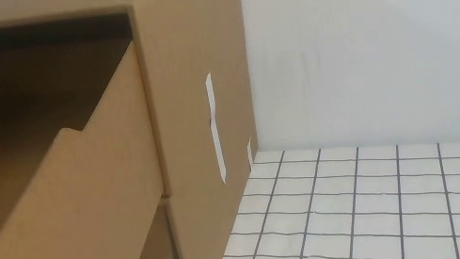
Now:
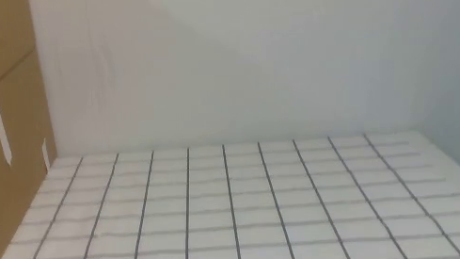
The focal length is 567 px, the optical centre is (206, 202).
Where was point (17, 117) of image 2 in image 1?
[230, 129]
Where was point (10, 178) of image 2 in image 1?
[225, 194]
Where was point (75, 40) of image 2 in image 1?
[285, 38]
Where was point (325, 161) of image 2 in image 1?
out of view
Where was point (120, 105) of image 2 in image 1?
[326, 100]
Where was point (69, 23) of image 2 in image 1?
[280, 20]
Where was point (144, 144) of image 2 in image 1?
[348, 140]
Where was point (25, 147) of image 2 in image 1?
[236, 156]
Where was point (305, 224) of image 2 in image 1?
out of view
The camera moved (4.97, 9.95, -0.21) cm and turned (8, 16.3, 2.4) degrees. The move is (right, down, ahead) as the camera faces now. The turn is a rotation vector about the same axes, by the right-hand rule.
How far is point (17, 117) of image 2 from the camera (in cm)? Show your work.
Match in image 1: (230, 129)
Lens distortion: small
Without the rotation = (230, 129) rotated by (-8, -16.3, -2.4) degrees = (65, 211)
Disparity in y = 211 − 117 = 94 px
Pixels from centre = 211 − 202 = 9 px
Depth = (focal length × move down − pixels from centre × move ahead) / disparity = (567 × 9.95 − 9 × (-0.21)) / 94 = (5641.65 − (-1.89)) / 94 = 5643.54 / 94 = 60.0 cm
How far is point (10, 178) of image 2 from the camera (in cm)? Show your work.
Match in image 1: (225, 194)
Lens distortion: small
Without the rotation = (225, 194) rotated by (-8, -16.3, -2.4) degrees = (61, 278)
Disparity in y = 278 − 178 = 100 px
Pixels from centre = 278 − 202 = 76 px
Depth = (focal length × move down − pixels from centre × move ahead) / disparity = (567 × 9.95 − 76 × (-0.21)) / 100 = (5641.65 − (-15.96)) / 100 = 5657.61 / 100 = 56.6 cm
